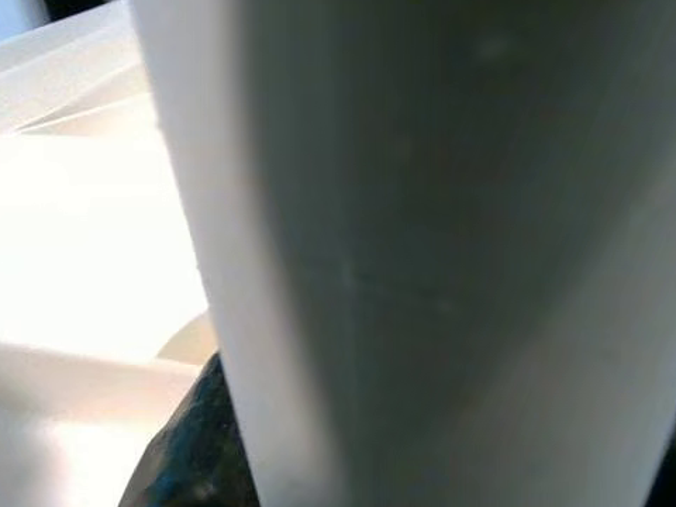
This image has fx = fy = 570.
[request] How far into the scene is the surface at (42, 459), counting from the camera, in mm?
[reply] Maybe 143 millimetres.
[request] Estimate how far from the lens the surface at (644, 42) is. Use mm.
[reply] It's roughly 48 millimetres from the lens.
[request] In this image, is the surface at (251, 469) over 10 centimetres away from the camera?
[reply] no
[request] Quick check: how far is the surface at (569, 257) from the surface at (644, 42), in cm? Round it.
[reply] 2 centimetres
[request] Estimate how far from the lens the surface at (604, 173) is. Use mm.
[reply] The camera is 52 millimetres from the surface at (604, 173).
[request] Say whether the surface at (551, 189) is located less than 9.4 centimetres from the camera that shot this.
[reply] yes
